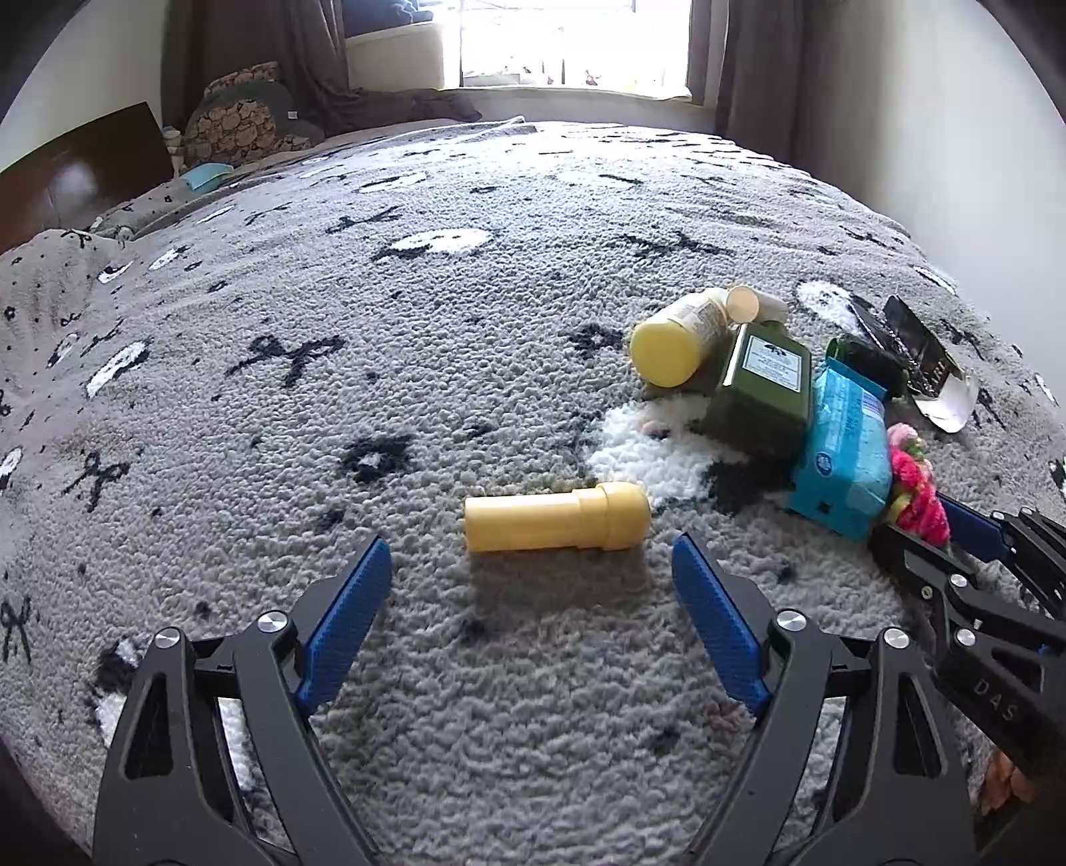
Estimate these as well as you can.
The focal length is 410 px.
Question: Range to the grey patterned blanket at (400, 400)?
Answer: about 17.0 cm

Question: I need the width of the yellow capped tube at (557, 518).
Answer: about 1.7 cm

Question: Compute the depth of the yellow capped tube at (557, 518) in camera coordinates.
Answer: about 11.6 cm

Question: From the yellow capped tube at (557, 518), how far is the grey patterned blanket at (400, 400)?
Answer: about 9.2 cm

